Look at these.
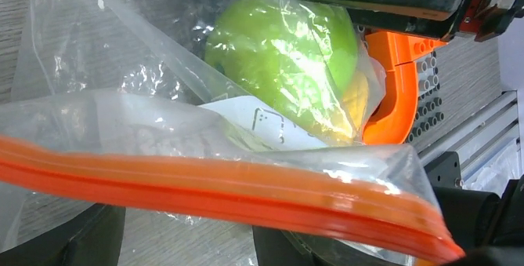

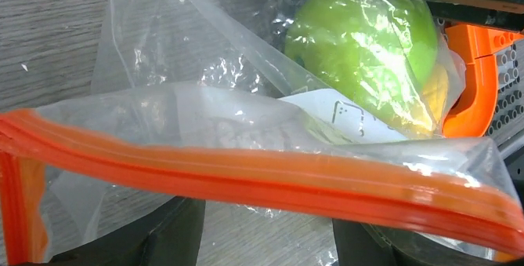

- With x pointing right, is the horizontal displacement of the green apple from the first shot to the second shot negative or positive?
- positive
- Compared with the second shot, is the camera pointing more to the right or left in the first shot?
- right
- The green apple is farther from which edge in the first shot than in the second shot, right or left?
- right
